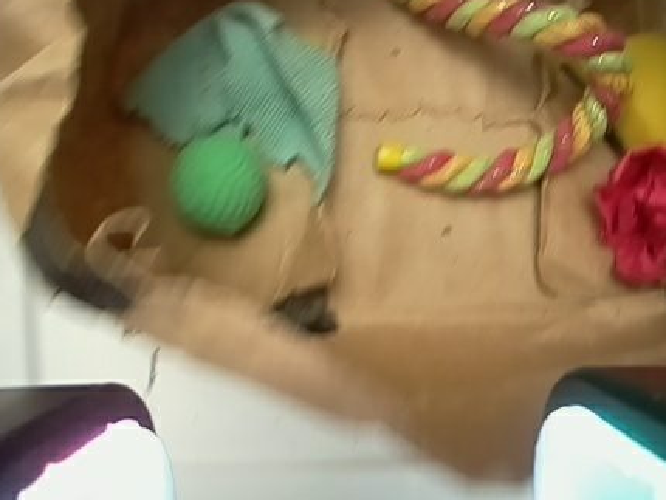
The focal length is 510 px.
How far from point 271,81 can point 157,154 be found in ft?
0.22

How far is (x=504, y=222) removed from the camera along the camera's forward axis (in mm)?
237

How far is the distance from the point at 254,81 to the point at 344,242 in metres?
0.08

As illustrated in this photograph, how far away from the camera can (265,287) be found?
237 millimetres

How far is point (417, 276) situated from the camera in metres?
0.24

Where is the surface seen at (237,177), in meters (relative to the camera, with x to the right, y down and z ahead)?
(-0.039, -0.030, 0.212)

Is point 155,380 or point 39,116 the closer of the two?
point 39,116

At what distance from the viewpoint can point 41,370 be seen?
26.5cm

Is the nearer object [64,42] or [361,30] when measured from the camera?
[64,42]

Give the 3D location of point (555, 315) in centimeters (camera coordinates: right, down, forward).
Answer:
(10.3, 3.0, 23.5)

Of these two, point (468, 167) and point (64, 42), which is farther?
point (468, 167)

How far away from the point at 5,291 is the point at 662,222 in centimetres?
31.4

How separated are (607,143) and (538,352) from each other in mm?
99

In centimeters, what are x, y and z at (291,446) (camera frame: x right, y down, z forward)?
(-2.1, 9.9, 25.7)

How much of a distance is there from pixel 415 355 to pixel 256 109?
0.421 ft

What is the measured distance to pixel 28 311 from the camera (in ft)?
0.87

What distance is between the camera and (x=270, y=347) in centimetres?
11.4

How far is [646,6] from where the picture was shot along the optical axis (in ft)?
0.72

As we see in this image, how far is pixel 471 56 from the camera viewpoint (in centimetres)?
23.7

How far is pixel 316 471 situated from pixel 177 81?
20.0cm

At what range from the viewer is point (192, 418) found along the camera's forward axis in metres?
0.26
